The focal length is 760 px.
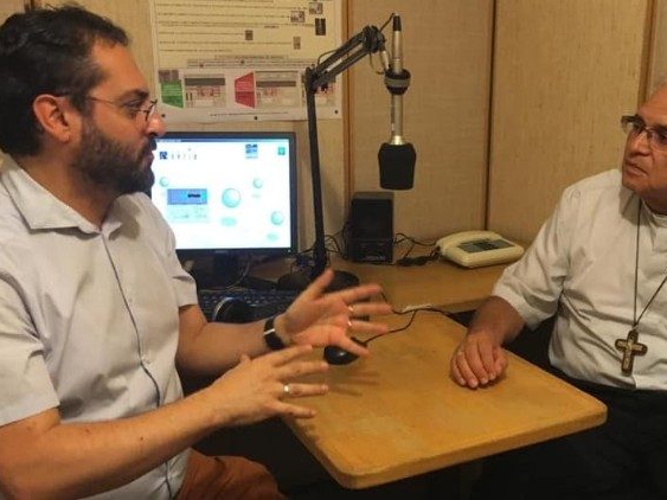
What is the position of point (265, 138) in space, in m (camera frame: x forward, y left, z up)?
(2.22, 0.19, 0.32)

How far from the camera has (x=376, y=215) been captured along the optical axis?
7.88 feet

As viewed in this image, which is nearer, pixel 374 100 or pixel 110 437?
pixel 110 437

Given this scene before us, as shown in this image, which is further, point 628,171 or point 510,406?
point 628,171

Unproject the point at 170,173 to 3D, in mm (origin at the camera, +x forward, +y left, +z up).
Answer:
(2198, 466, 218)

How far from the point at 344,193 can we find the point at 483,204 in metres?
0.54

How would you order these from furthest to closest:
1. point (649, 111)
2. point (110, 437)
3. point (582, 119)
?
point (582, 119) > point (649, 111) > point (110, 437)

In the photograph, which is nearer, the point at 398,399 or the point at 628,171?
the point at 398,399

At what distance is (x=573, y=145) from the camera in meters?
2.27

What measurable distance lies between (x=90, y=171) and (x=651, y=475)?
1.39 m

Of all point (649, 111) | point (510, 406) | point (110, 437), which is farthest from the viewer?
point (649, 111)

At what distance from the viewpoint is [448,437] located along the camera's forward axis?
131cm

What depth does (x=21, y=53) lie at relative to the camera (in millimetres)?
1270

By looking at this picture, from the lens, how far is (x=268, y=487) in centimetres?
167

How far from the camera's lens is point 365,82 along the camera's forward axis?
2.44 m

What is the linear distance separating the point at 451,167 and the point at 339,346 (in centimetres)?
130

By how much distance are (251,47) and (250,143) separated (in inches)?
12.4

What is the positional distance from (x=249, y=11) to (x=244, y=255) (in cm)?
73

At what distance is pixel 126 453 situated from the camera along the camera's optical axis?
117cm

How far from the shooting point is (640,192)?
176cm

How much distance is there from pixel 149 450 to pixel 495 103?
184cm

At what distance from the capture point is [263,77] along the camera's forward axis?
91.9 inches

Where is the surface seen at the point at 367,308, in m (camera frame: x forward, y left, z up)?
(1.54, -0.07, -0.12)
